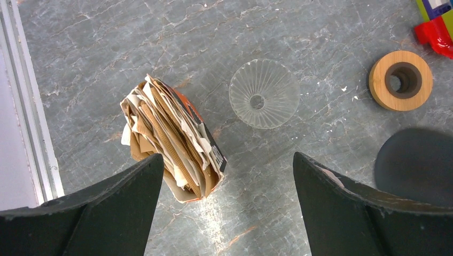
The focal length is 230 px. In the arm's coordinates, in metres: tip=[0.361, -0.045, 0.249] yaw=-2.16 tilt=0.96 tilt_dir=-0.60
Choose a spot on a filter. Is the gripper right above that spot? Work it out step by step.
Filter: pixel (265, 90)
Where the gripper would land: (227, 150)
Error right in the picture: about 0.061 m
Error up in the picture: about 0.096 m
Picture right, in the arm's axes = (cos(yaw), sin(yaw)) = (cos(-2.16), sin(-2.16)) = (-0.556, -0.831)
Picture up, in the arm's axes = (-sin(yaw), cos(yaw)) = (0.831, -0.556)
Move = error right * picture right + error up * picture up = 0.061 * (-0.556, -0.831) + 0.096 * (0.831, -0.556) = (0.046, -0.104) m
Goal = tip + move = (0.361, -0.045) + (0.046, -0.104) = (0.407, -0.149) m
Distance to move = sqrt(0.046^2 + (-0.104)^2) = 0.114 m
Lined up (within 0.02 m)? 0.114 >= 0.02, so no
